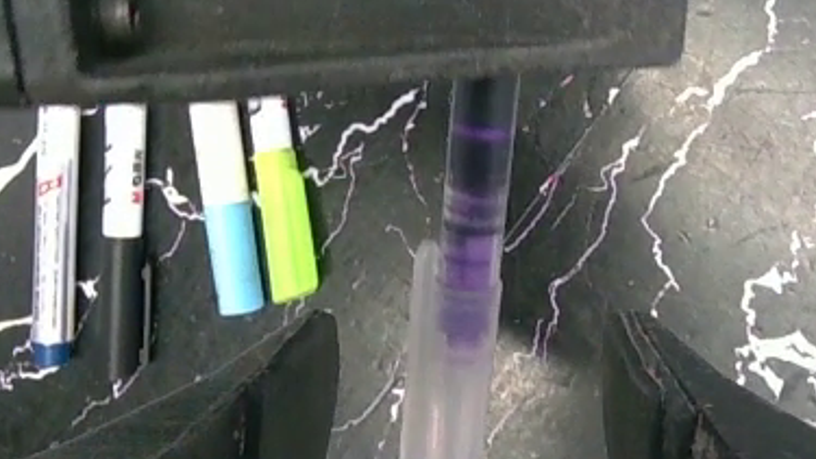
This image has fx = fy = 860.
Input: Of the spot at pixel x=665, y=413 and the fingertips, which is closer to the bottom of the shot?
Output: the spot at pixel x=665, y=413
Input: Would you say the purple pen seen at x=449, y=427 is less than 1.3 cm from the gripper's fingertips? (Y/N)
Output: N
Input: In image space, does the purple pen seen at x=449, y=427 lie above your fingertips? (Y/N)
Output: N
